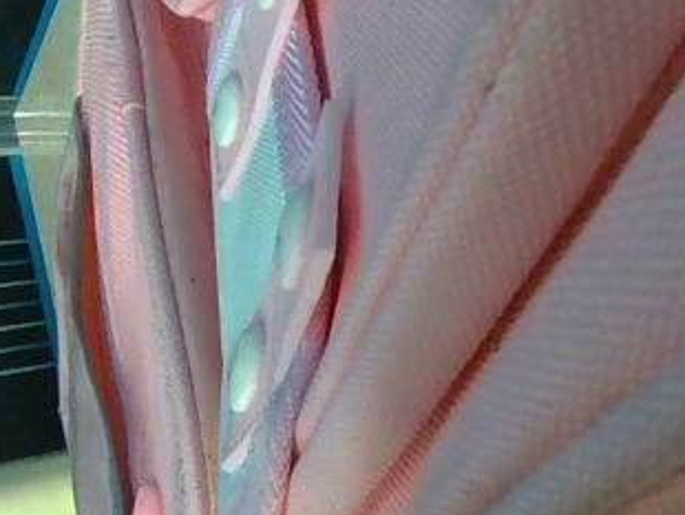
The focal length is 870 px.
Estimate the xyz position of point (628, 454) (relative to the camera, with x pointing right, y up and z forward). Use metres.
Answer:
(0.020, -0.014, 0.059)

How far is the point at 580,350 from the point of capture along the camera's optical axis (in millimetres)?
63

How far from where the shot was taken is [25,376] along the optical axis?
0.73 metres

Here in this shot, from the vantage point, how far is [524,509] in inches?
2.54

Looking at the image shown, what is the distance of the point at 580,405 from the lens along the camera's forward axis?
0.06 metres

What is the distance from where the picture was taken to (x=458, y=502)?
71 millimetres

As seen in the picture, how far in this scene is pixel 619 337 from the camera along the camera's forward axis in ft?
0.20

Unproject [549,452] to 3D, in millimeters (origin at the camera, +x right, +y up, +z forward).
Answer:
(16, -15, 65)

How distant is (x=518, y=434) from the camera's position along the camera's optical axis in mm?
67

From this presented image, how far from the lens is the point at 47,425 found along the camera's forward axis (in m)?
0.72

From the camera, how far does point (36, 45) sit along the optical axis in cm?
69.6

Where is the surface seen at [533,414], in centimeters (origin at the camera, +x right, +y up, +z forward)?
(1.5, -1.2, 6.6)
